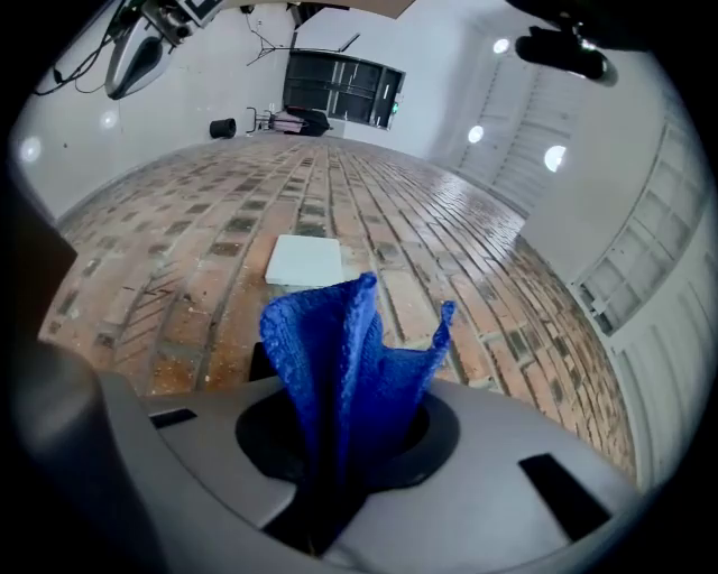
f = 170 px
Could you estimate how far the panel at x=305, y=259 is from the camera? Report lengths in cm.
That's 20.6 centimetres.
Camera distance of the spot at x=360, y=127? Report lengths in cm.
Close to 288.1 centimetres.
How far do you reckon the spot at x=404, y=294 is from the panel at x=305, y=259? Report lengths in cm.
Best guess: 13.5 centimetres.
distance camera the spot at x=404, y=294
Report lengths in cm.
Roughly 21.8 centimetres.
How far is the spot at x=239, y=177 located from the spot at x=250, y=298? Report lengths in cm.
My estimate is 47.1 centimetres.
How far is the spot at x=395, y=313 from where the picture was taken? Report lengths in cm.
I'd say 19.4 centimetres.
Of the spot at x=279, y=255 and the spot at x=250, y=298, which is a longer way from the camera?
The spot at x=279, y=255 is farther.
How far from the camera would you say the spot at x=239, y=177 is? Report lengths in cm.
39.3 centimetres, roughly.
